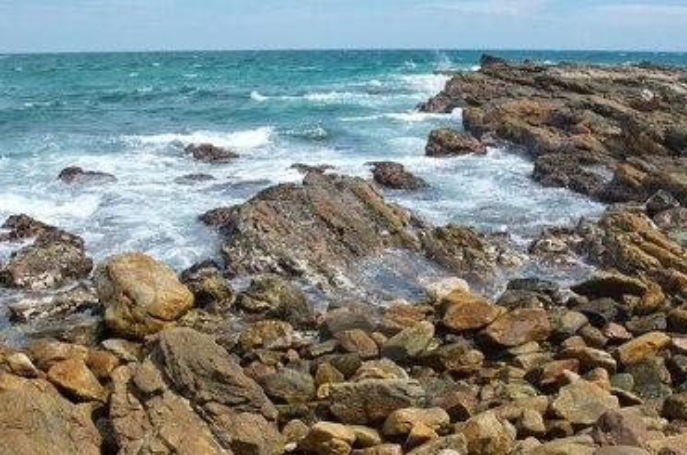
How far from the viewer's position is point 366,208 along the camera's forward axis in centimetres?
2058

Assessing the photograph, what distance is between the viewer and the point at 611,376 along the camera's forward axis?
1170 cm

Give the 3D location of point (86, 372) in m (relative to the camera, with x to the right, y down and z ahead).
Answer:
(-3.41, 1.94, 10.96)

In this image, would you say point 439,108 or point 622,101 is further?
point 439,108

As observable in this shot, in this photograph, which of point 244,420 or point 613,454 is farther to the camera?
point 244,420

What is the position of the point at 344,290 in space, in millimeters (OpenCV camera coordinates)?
(34, 1334, 16754)

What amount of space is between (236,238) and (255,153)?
17.2m

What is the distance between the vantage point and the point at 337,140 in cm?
3948

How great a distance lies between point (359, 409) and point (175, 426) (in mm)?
2525

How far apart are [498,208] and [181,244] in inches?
380

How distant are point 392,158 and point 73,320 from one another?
20.4 m

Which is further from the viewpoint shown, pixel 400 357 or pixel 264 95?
pixel 264 95

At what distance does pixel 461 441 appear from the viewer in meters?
9.27

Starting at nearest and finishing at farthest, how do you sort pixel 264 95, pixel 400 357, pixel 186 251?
pixel 400 357 < pixel 186 251 < pixel 264 95

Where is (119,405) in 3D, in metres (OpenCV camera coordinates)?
(-2.63, 2.12, 9.65)

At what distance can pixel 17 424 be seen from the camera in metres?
8.52

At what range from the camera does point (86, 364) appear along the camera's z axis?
1152cm

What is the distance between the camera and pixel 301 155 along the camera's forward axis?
34.5m

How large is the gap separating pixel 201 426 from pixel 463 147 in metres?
26.4

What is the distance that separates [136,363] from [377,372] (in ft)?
11.2

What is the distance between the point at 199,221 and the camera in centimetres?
2181

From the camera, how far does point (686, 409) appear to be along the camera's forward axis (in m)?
10.3

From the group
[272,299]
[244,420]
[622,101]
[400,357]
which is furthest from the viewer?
[622,101]
